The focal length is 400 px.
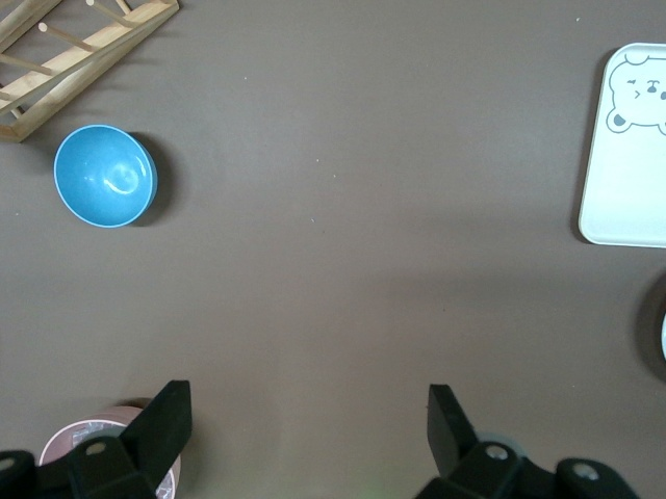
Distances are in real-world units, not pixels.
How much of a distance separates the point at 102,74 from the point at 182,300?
1.112 feet

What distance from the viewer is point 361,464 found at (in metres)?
0.66

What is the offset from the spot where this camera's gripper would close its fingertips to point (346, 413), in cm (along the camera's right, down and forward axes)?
(2.6, 19.3, 48.0)

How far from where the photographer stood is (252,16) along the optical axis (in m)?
0.54

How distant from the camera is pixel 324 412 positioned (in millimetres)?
645

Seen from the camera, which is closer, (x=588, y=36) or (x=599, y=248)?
(x=588, y=36)

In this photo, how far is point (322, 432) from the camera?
0.65 meters

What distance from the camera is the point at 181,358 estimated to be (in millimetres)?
635

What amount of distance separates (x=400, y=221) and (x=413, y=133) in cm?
12.5

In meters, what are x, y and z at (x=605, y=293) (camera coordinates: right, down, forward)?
(0.401, 0.059, 0.596)

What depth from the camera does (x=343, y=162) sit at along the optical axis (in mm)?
571

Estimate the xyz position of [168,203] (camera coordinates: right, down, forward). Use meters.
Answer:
(-0.246, -0.074, 0.589)

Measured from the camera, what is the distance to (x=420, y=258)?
0.59 metres

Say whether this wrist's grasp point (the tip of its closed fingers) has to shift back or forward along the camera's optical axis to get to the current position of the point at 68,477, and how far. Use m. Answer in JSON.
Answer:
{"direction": "back", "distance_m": 0.066}

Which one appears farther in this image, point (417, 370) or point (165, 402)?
point (417, 370)

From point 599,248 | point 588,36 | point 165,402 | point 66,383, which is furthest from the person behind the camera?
point 66,383

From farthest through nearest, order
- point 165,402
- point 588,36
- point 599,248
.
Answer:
1. point 599,248
2. point 588,36
3. point 165,402

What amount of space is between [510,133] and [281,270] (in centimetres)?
37.9

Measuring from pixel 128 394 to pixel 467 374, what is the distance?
0.54 meters

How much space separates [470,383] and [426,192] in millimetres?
305

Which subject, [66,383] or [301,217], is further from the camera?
[66,383]

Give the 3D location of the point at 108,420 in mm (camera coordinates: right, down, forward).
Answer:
(-323, 236, 567)

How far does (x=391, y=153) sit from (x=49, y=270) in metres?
0.55

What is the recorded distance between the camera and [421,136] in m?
0.56

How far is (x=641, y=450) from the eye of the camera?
642 millimetres

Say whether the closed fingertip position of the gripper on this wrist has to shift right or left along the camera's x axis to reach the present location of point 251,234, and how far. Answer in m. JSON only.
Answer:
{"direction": "left", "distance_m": 0.115}

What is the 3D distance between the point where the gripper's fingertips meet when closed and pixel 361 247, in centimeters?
43.8
